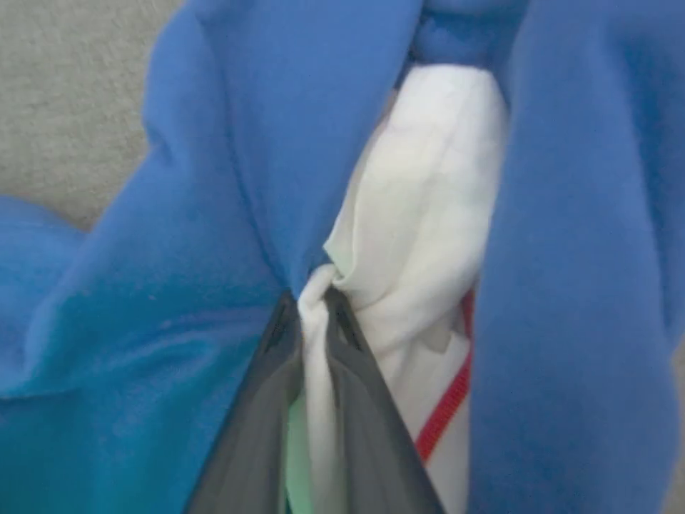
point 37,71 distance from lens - 11.5 cm
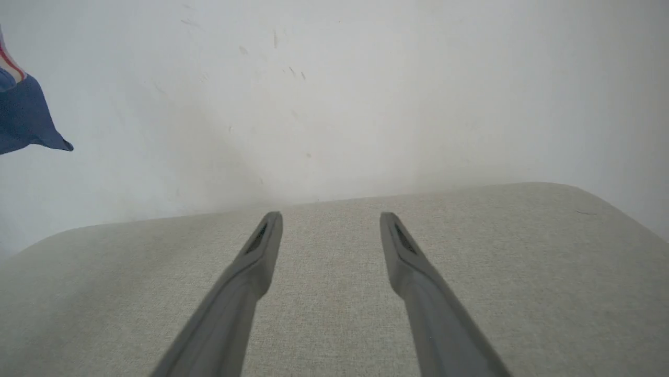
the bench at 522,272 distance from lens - 24.4 cm
